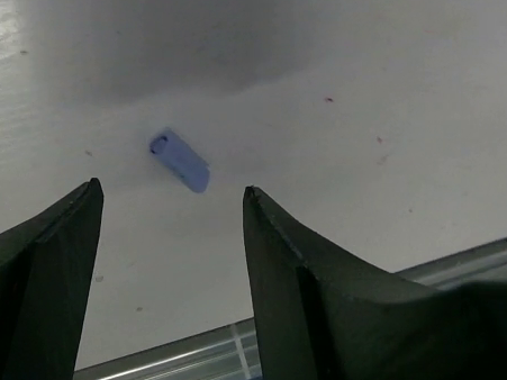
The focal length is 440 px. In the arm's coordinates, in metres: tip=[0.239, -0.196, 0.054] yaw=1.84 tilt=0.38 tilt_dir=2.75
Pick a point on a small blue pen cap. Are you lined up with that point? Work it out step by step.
Small blue pen cap: at (174, 154)
Spot straight below the gripper: (150, 123)
Gap right in the image ≈ 0.009 m
Gap up in the image ≈ -0.015 m
Image right, in the arm's axes = (cos(yaw), sin(yaw)) = (cos(1.84), sin(1.84)) = (-0.266, 0.964)
Image up, in the arm's axes = (-sin(yaw), cos(yaw)) = (-0.964, -0.266)
Move = gap right × image right + gap up × image up = 0.009 × (-0.266, 0.964) + (-0.015) × (-0.964, -0.266) = (0.012, 0.013) m
Target = tip + move = (0.239, -0.196) + (0.012, 0.013) = (0.251, -0.183) m
Distance to move = √(0.012² + 0.013²) = 0.018 m
Lined up (within 0.02 m)? 0.018 < 0.02, so yes
